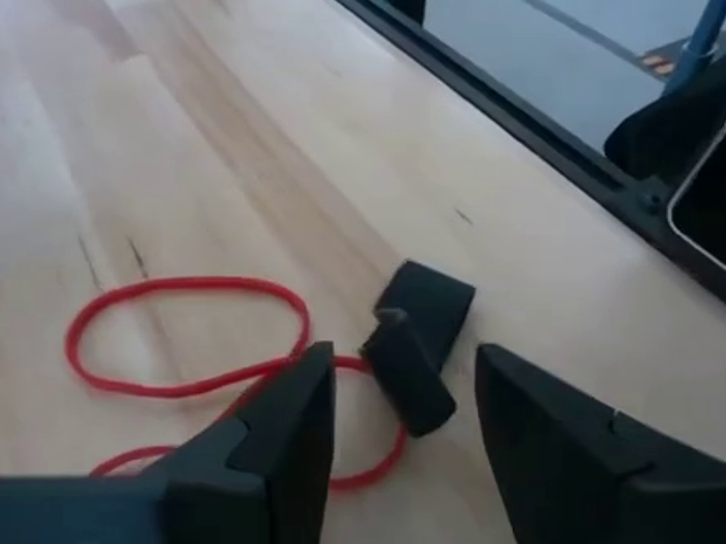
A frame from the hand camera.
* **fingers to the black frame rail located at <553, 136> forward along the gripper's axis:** 10.2 centimeters
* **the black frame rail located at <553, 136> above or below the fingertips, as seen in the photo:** above
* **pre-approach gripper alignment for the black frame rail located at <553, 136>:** right 6.0 centimeters, then up 3.6 centimeters
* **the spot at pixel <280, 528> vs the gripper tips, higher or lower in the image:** lower
